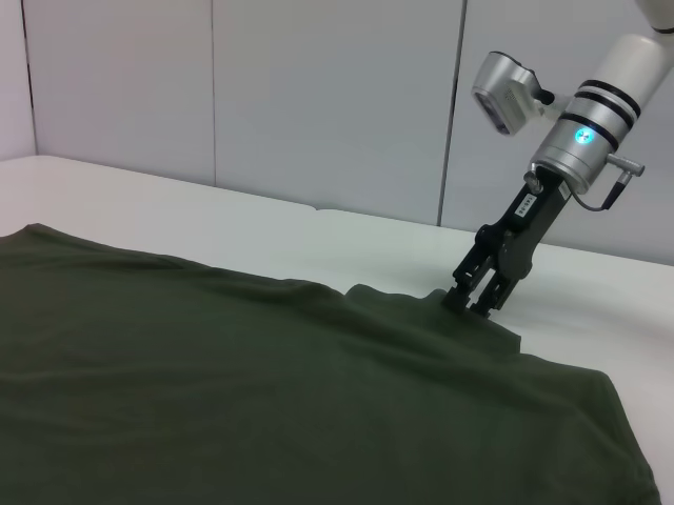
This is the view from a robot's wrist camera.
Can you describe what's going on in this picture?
A dark green cloth is spread over a white surface, filling much of the foreground. On the right, a silver and white robot arm reaches down with a black gripper at the cloth's far edge. Pale panels stand behind the surface.

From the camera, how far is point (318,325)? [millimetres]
approximately 586 mm

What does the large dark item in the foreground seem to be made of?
It seems to be made of soft fabric.

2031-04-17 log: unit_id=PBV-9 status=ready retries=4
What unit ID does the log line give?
PBV-9

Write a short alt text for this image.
A robot arm's gripper touches the edge of a dark green cloth on a white table.

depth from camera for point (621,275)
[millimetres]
approximately 769 mm

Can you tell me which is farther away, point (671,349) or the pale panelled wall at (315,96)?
the pale panelled wall at (315,96)

